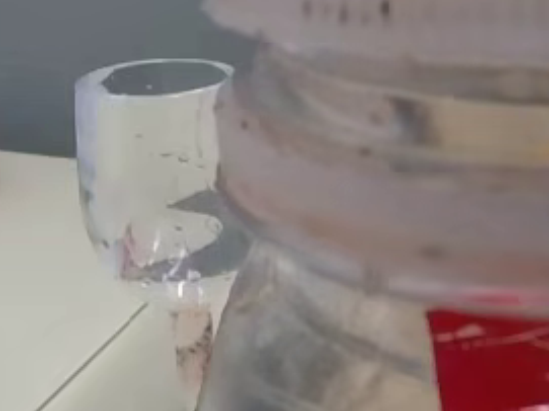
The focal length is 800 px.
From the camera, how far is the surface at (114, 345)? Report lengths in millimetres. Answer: 469 mm.
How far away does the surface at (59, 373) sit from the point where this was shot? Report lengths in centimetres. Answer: 44.7 cm.
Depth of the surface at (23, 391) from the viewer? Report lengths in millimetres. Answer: 434 mm.
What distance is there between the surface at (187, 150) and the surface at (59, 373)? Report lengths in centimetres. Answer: 21.1 cm.
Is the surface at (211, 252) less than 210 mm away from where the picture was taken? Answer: No.
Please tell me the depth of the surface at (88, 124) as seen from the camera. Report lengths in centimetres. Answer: 28.4 cm.
